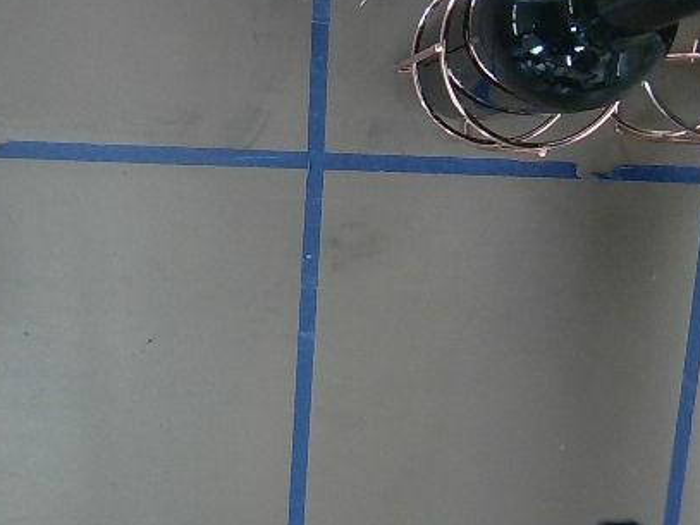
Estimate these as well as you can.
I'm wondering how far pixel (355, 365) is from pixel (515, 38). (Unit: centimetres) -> 24.3
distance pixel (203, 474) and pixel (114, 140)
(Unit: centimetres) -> 20.8
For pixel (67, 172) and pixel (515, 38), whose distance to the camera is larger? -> pixel (67, 172)
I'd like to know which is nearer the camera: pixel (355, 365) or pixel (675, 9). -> pixel (675, 9)
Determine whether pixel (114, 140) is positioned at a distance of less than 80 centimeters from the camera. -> yes
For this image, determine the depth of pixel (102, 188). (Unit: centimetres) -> 44.5
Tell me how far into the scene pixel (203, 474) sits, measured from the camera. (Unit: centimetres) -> 48.3
